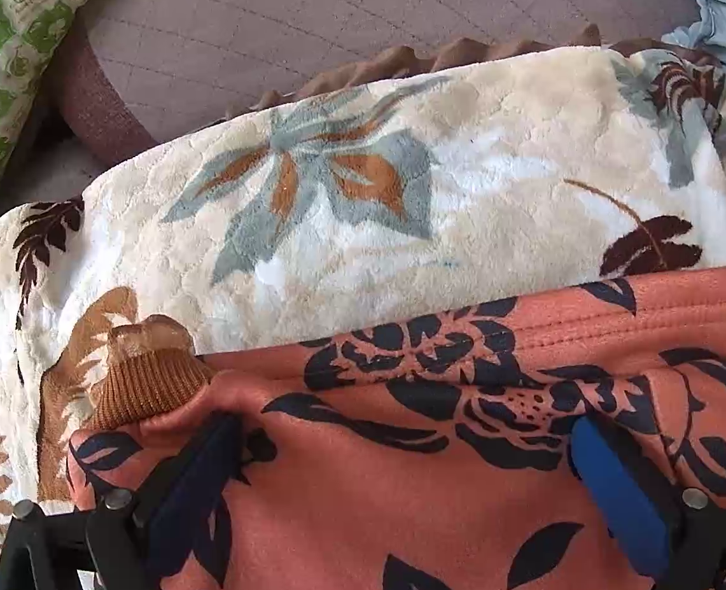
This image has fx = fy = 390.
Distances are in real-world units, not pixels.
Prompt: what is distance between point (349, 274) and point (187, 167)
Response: around 13.5 cm

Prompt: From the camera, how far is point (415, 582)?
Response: around 8.3 cm

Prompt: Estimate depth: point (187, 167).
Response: around 21.7 cm

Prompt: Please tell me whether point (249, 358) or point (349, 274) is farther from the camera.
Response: point (349, 274)

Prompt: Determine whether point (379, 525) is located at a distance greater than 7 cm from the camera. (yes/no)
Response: yes

